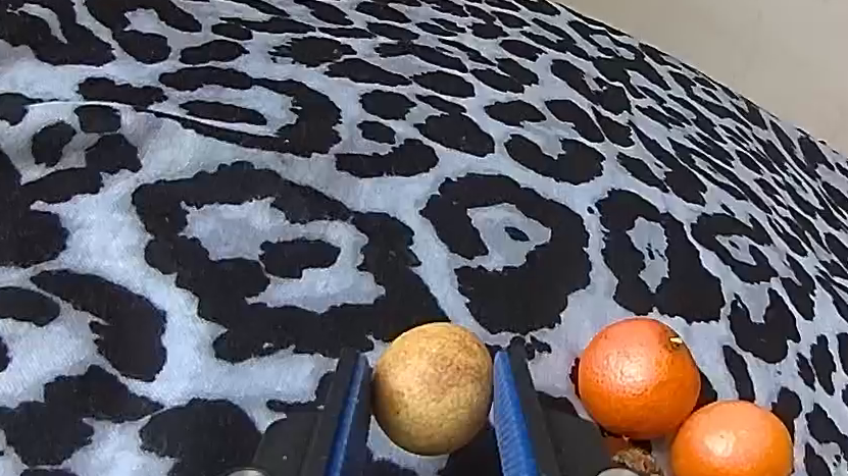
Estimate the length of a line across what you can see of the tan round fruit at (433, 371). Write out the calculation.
Actual size ≈ 2.7 cm
Edge pixels: (433, 323), (433, 456)
Size in pixels = 456 - 323 = 133 px
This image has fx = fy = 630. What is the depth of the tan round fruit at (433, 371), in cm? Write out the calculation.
Distance = focal length · actual size / size in pixels = 630 · 2.7 / 133 = 12.8 cm
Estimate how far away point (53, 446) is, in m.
0.118
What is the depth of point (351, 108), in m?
0.261
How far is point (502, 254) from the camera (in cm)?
23.0
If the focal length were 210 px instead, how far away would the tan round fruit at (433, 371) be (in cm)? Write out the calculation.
Distance = focal length · actual size / size in pixels = 210 · 2.7 / 133 = 4.3 cm
